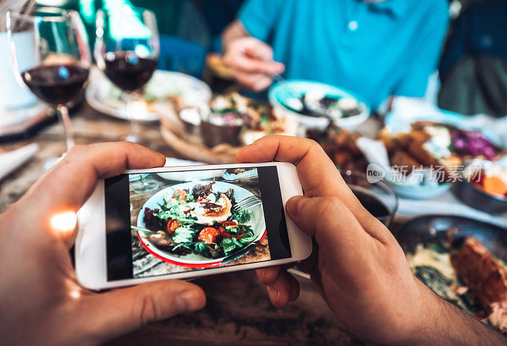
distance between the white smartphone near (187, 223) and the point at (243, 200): 4.2 centimeters.
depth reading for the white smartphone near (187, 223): 22.9 centimeters.
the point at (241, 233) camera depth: 23.5 centimeters.
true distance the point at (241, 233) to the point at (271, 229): 2.1 centimeters.
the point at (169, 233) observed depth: 22.4 centimeters.
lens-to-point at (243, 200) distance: 24.6 centimeters.
